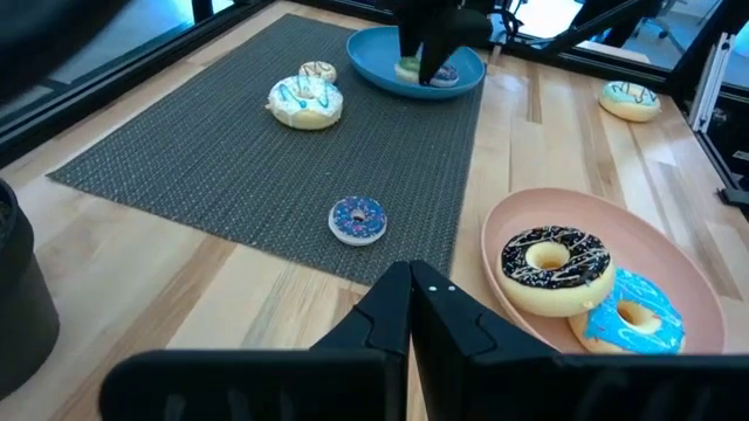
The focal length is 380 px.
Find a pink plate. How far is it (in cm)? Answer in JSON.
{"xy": [536, 206], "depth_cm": 37.1}
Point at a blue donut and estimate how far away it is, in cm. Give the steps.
Location: (359, 220)
Endpoints: (332, 217), (385, 217)
Span in pixels = 385 - 332 = 53 px
Physical span: about 4.5 cm
Depth = focal length * physical span / span in pixels = 380 * 4.5 / 53 = 32.3 cm
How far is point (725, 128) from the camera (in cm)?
67.1
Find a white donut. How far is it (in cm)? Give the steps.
Location: (306, 99)
Endpoints: (268, 102), (342, 102)
Span in pixels = 342 - 268 = 74 px
Physical span: about 8.2 cm
Depth = focal length * physical span / span in pixels = 380 * 8.2 / 74 = 42.1 cm
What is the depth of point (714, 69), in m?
0.588
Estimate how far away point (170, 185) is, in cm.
33.9
